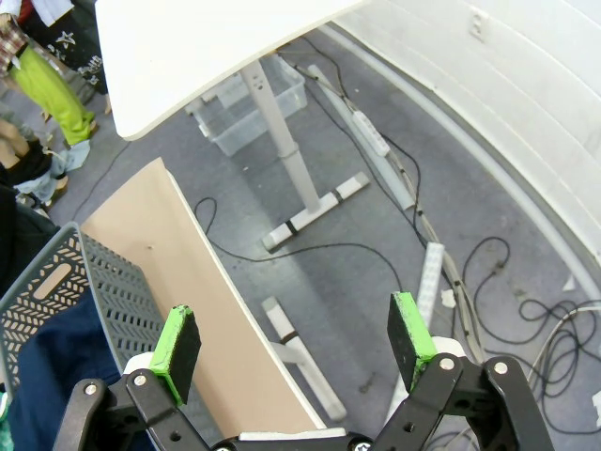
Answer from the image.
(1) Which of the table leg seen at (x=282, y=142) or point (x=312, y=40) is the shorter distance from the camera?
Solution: I'd say the table leg seen at (x=282, y=142).
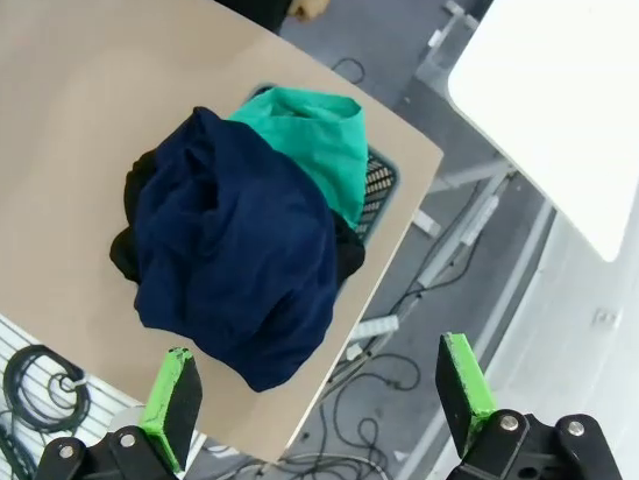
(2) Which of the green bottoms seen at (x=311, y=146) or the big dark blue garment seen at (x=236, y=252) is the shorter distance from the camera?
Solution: I'd say the big dark blue garment.
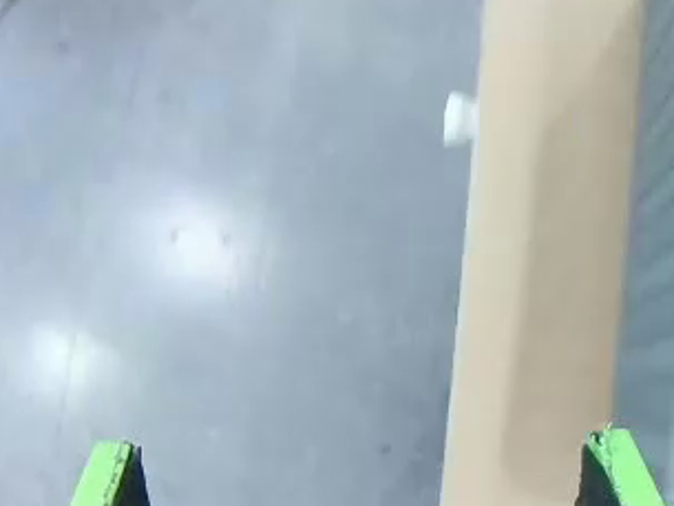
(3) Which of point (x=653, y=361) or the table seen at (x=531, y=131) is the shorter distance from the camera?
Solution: I'd say point (x=653, y=361).
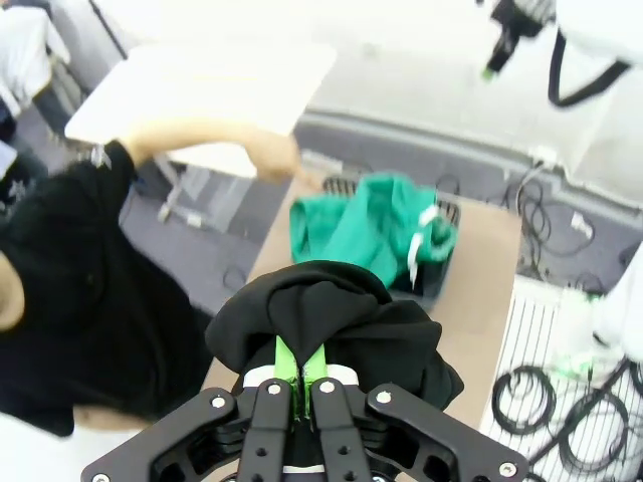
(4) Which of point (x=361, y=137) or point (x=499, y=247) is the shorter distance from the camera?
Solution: I'd say point (x=499, y=247).
